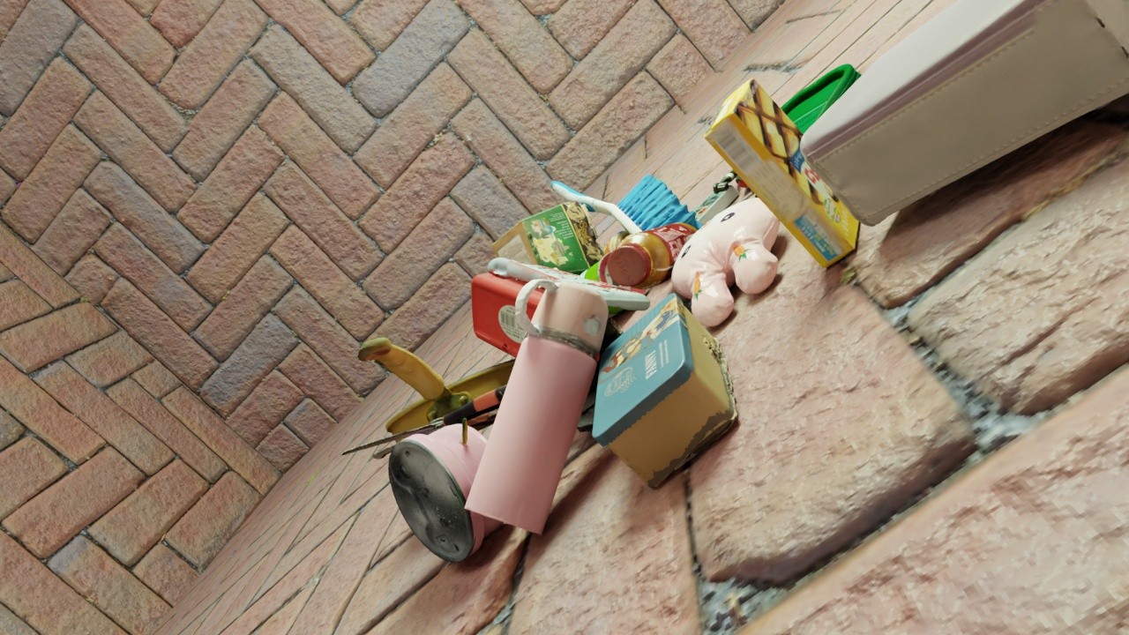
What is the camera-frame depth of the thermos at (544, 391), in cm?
65.2
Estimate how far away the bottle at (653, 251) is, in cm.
83.8
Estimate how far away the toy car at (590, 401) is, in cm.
77.5
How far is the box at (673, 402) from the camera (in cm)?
59.8
